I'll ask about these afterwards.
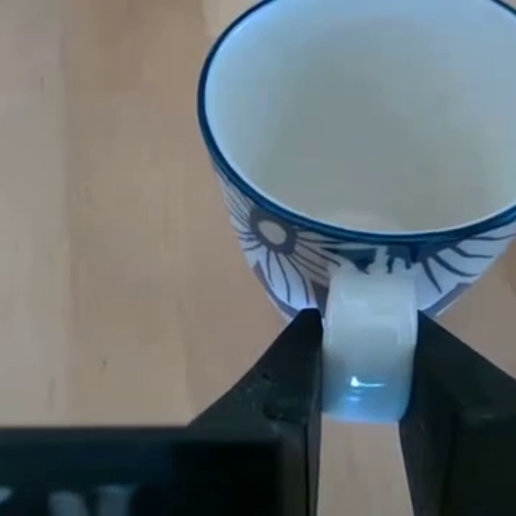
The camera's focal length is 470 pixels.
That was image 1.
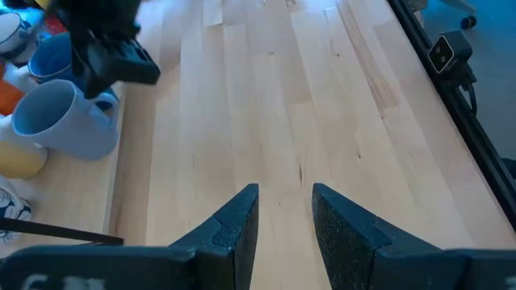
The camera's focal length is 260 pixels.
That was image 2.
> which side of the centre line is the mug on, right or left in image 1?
Right
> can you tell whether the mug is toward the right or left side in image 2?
Left
